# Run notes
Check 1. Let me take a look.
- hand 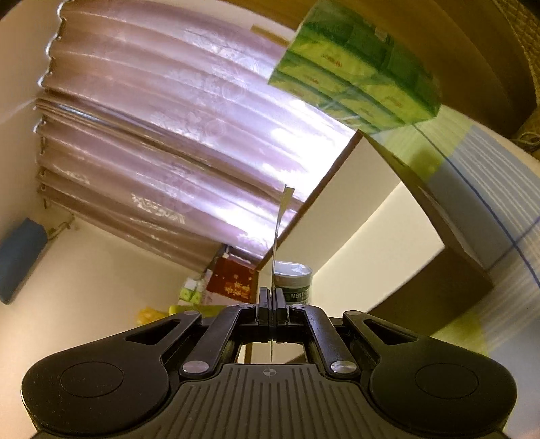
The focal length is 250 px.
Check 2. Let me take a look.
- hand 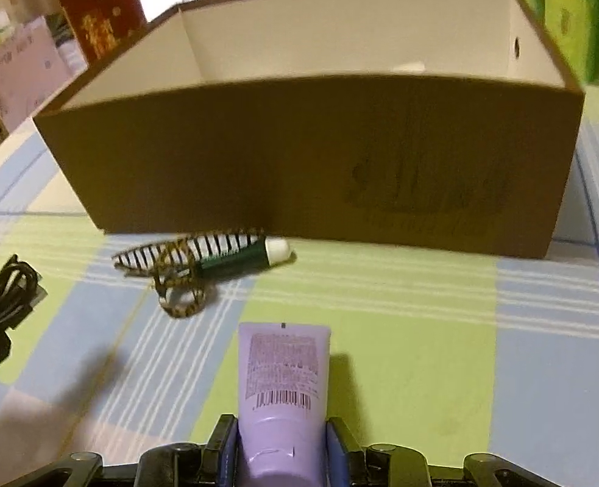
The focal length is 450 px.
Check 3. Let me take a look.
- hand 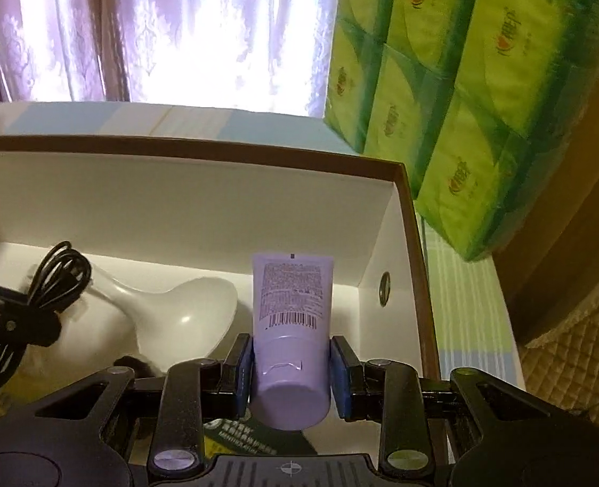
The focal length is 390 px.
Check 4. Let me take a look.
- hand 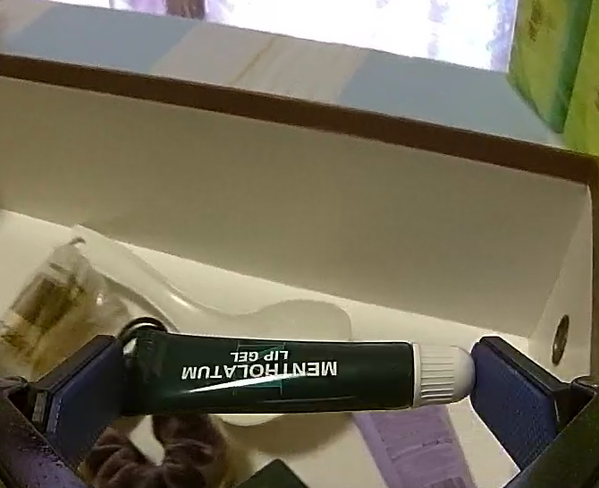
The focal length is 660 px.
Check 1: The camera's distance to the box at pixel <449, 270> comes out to 148 millimetres.
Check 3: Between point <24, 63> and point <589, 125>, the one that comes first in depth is point <589, 125>.
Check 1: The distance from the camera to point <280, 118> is 1327 millimetres.
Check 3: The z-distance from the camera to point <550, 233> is 570 millimetres.
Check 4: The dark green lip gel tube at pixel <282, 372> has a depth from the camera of 136 millimetres.
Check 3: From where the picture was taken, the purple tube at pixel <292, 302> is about 139 millimetres away.
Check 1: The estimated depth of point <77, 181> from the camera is 1601 millimetres.
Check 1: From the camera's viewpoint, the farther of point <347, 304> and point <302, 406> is point <347, 304>.
